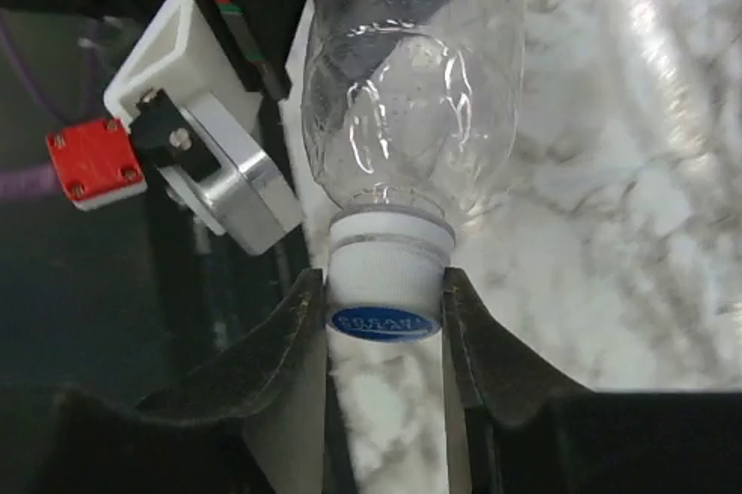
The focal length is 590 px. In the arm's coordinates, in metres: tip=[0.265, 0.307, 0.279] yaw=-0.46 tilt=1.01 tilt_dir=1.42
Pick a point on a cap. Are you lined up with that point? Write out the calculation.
Cap: at (388, 253)
Spot straight below the gripper: (390, 281)
Gap right in the image ~ 0.006 m
Gap up in the image ~ 0.008 m
Image right, in the arm's axes = (cos(yaw), sin(yaw)) = (cos(-0.46), sin(-0.46)) = (0.896, -0.444)
Image up, in the arm's axes = (-sin(yaw), cos(yaw)) = (0.444, 0.896)
Move = gap right * image right + gap up * image up = 0.006 * (0.896, -0.444) + 0.008 * (0.444, 0.896) = (0.009, 0.005) m
Goal = tip + move = (0.265, 0.307) + (0.009, 0.005) = (0.274, 0.312) m
Length of the move = sqrt(0.009**2 + 0.005**2) = 0.010 m
Lined up (within 0.02 m)? 0.010 < 0.02, so yes
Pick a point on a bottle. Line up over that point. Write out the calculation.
Bottle: at (412, 79)
Spot straight below the gripper: (390, 281)
Gap right in the image ~ 0.007 m
Gap up in the image ~ 0.051 m
Image right, in the arm's axes = (cos(yaw), sin(yaw)) = (cos(-0.46), sin(-0.46)) = (0.896, -0.444)
Image up, in the arm's axes = (-sin(yaw), cos(yaw)) = (0.444, 0.896)
Move = gap right * image right + gap up * image up = 0.007 * (0.896, -0.444) + 0.051 * (0.444, 0.896) = (0.029, 0.043) m
Goal = tip + move = (0.265, 0.307) + (0.029, 0.043) = (0.294, 0.350) m
Length of the move = sqrt(0.029**2 + 0.043**2) = 0.052 m
Lined up already (within 0.02 m)? 0.052 >= 0.02, so no
